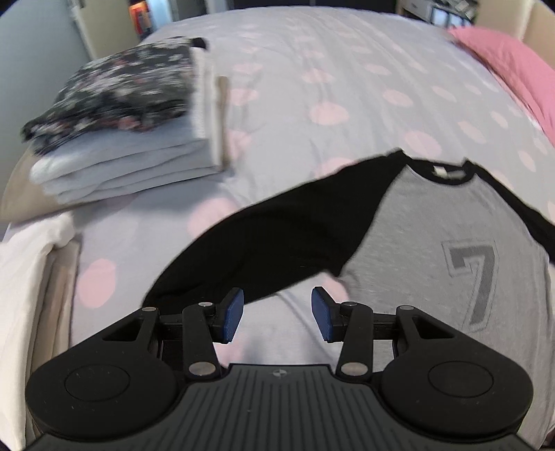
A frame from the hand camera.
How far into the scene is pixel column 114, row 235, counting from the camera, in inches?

11.4 inches

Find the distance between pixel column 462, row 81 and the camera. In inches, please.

20.0 inches

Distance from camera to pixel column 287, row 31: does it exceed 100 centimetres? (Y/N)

N

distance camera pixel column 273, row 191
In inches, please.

12.3 inches

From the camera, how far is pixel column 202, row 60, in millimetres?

335 millimetres

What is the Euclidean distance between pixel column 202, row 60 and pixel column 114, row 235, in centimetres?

29.7 centimetres

